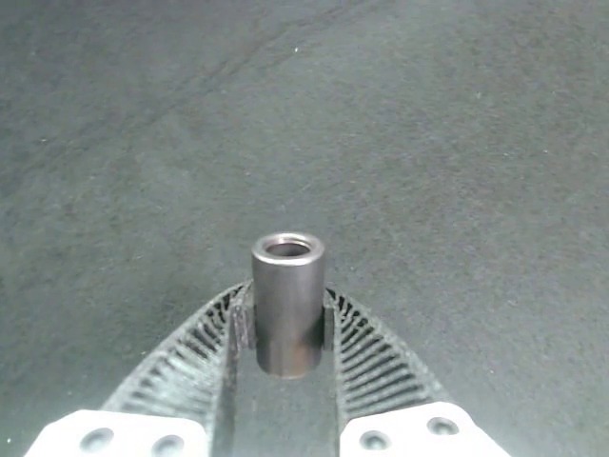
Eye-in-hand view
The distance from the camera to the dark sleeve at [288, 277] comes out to 0.111 metres.
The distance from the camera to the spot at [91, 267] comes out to 0.195 metres.
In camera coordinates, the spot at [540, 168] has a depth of 0.217 metres.
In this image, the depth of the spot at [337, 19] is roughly 0.237 metres.
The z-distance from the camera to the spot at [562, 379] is 0.189 metres.
